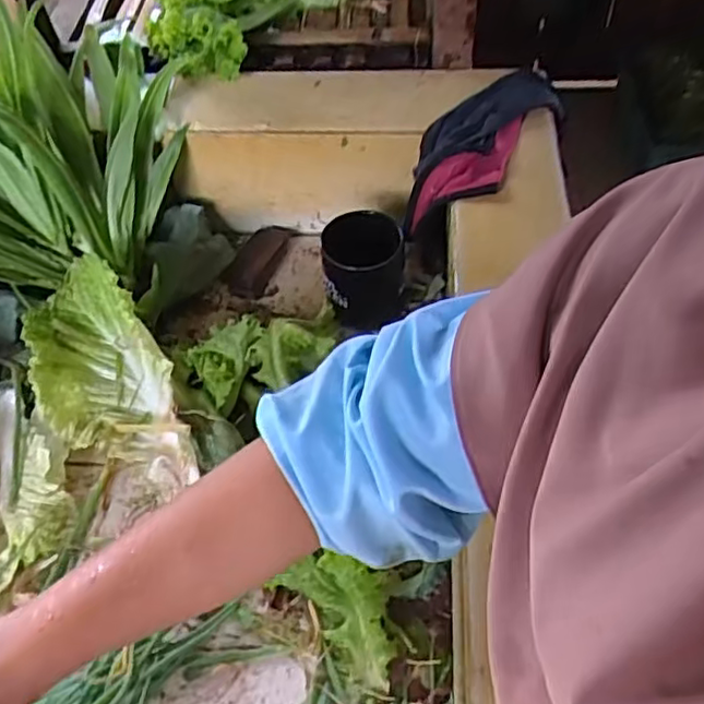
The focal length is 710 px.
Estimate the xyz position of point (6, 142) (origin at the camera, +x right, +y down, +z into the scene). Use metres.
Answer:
(-0.323, -0.196, 0.661)

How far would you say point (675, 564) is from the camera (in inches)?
8.14

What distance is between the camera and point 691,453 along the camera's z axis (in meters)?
0.206

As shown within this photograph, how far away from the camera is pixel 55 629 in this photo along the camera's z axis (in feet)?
1.196

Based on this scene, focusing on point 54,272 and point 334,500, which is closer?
point 334,500

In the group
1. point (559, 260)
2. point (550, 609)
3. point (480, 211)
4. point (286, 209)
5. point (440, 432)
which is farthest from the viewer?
point (286, 209)

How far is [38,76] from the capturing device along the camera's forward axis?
0.652 meters

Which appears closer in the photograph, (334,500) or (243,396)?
(334,500)

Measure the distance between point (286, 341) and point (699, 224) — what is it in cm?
44.9

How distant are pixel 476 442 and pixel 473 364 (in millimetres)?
35

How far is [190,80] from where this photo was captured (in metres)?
0.728

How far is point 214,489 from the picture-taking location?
1.310 ft

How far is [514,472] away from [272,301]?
0.494m

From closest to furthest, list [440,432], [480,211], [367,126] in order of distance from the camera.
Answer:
1. [440,432]
2. [480,211]
3. [367,126]

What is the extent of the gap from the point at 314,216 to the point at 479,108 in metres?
0.215

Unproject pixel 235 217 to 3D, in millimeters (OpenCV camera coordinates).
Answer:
(-131, -151, 796)

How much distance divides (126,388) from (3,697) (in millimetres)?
350

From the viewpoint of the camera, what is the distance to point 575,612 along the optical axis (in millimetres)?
237

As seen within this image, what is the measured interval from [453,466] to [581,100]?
1897 millimetres

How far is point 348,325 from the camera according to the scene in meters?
0.719

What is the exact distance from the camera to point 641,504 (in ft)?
0.719

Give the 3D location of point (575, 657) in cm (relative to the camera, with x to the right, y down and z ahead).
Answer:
(7.3, 10.0, 23.2)

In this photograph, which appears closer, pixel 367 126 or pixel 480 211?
pixel 480 211
